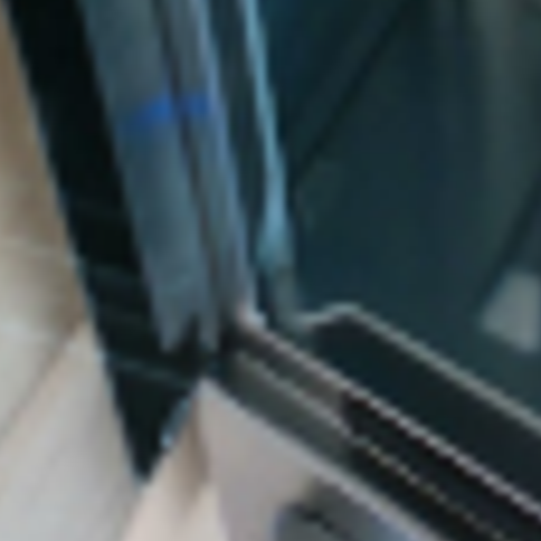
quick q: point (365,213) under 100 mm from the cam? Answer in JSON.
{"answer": false}
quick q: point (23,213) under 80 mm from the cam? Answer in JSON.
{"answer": false}
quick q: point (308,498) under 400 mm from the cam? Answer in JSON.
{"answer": true}
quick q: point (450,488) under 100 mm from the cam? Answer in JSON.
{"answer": false}
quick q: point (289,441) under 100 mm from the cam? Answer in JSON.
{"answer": false}
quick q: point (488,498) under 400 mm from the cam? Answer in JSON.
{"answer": true}
